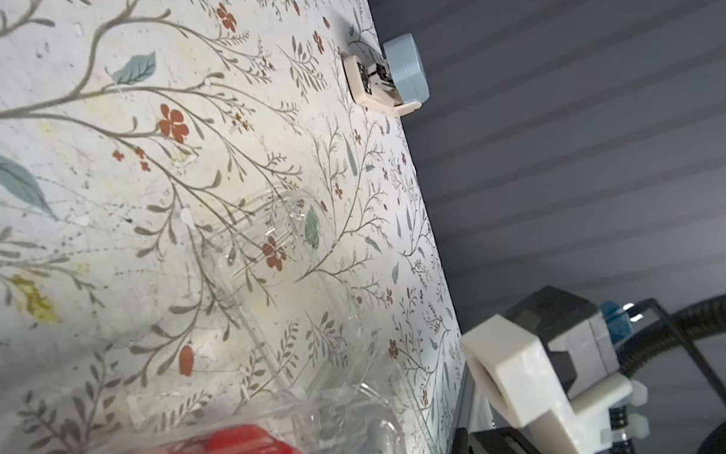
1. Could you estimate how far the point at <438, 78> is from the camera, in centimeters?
60.1 cm
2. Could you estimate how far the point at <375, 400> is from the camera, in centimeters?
27.5 cm
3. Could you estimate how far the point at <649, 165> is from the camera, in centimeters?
53.2 cm
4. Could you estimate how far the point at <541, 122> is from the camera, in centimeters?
56.5 cm
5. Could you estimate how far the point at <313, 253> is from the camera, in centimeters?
25.4 cm
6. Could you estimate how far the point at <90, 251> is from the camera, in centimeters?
12.5 cm
